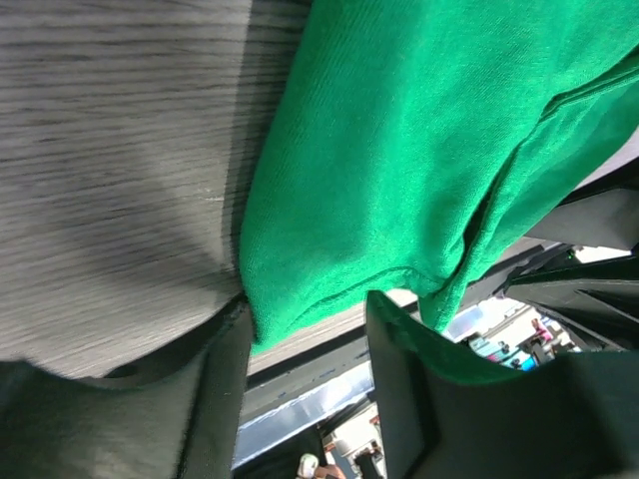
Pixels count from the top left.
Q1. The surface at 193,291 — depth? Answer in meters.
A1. roughly 0.128m

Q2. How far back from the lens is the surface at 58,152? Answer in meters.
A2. roughly 0.066m

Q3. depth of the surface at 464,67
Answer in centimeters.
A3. roughly 8.9cm

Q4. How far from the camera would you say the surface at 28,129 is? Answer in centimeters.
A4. roughly 6.1cm

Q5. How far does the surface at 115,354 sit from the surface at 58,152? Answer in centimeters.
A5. roughly 9.4cm

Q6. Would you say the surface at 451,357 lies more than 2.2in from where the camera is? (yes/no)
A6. yes

